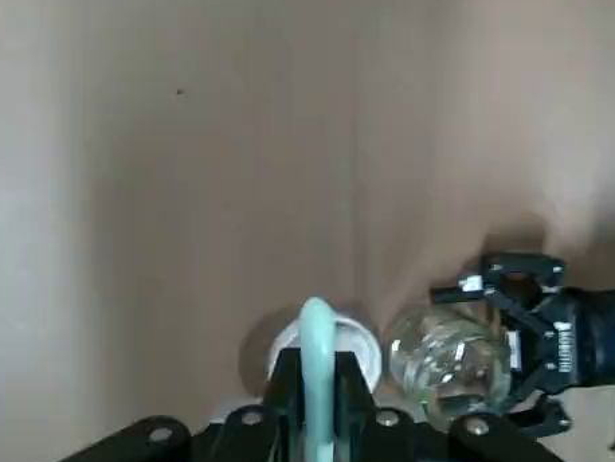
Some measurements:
Seen from the camera, point column 215, row 165 lies at a depth of 35.0 centimeters.
From the look of it, point column 20, row 199 is 32.5 centimeters from the camera.
Point column 206, row 442 has a depth from the camera of 11.2 centimeters.
Along the camera's viewing axis, point column 133, row 341 is 36.1 centimeters out.
From the viewpoint of this photo, point column 100, row 38 is 31.7 centimeters away.
In camera coordinates, point column 212, row 69 has a depth of 33.6 centimeters.
Along the camera's viewing axis, point column 163, row 259 is 35.4 centimeters out.
